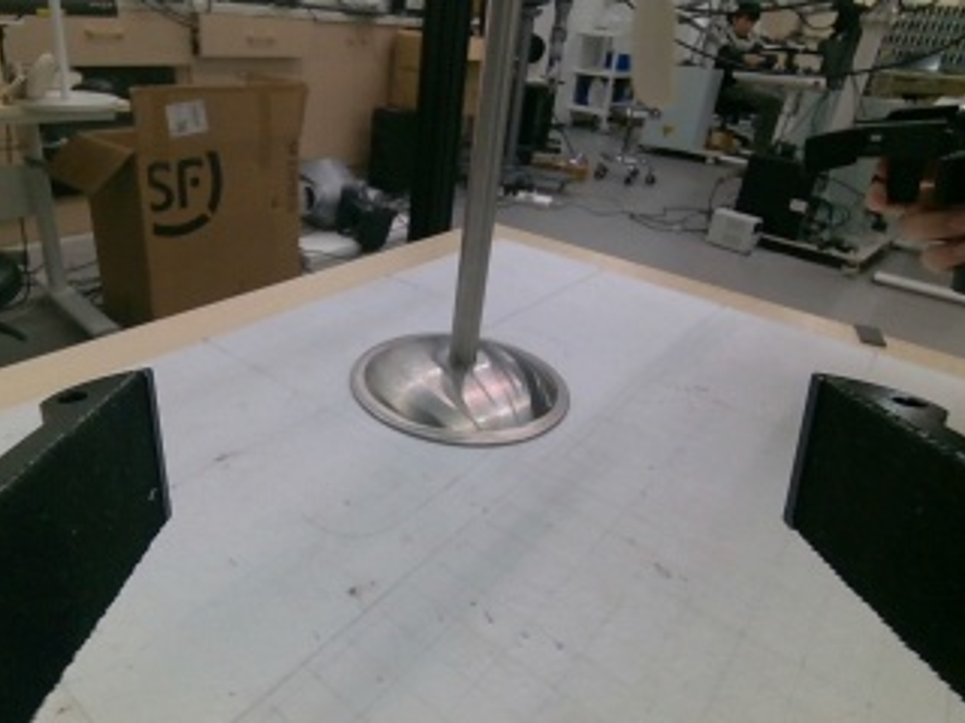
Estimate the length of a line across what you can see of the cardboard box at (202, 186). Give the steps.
Actual size ≈ 57.3 cm
Opposite edges: (94, 219), (297, 159)
Size in pixels = √((297 − 94)² + (219 − 159)²) = 212 px
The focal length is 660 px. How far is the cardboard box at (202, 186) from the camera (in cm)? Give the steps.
Depth = focal length × actual size / size in pixels = 660 × 57.3 / 212 = 178.4 cm
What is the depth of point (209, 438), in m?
0.39
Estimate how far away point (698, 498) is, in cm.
37.0
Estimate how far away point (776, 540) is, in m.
0.34
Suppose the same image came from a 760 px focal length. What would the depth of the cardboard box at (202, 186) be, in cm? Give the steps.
Depth = focal length × actual size / size in pixels = 760 × 57.3 / 212 = 205.4 cm
